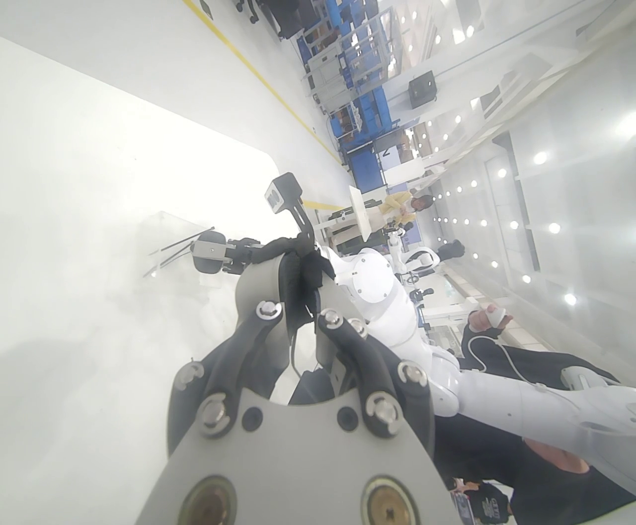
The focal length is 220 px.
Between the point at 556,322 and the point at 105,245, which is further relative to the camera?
the point at 556,322

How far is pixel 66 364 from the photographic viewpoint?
0.20 m

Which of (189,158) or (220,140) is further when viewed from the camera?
(220,140)

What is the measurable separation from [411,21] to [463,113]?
223.1cm

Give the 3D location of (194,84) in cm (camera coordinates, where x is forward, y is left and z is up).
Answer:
(162.1, 81.6, 129.3)

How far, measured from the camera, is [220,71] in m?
1.97

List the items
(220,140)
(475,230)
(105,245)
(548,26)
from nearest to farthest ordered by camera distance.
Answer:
(105,245)
(220,140)
(548,26)
(475,230)

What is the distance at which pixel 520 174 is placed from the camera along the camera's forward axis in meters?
4.49

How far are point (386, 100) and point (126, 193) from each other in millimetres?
6016

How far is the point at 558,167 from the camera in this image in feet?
12.49

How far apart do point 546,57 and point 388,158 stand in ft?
9.40

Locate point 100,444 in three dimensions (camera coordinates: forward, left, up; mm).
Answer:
(204, 190, -169)

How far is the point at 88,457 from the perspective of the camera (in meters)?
0.20

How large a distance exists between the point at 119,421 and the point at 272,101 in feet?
11.28

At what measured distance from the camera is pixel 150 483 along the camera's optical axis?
0.23 m

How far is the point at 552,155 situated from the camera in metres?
3.88

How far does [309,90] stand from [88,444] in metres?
5.85

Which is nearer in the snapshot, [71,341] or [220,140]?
[71,341]

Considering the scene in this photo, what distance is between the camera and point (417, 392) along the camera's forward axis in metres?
0.07

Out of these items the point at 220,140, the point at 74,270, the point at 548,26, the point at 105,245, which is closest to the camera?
the point at 74,270

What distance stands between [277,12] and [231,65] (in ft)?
7.11

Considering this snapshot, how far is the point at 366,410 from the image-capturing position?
60 mm

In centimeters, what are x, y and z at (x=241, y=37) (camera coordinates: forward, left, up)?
(247.8, 72.4, 250.5)
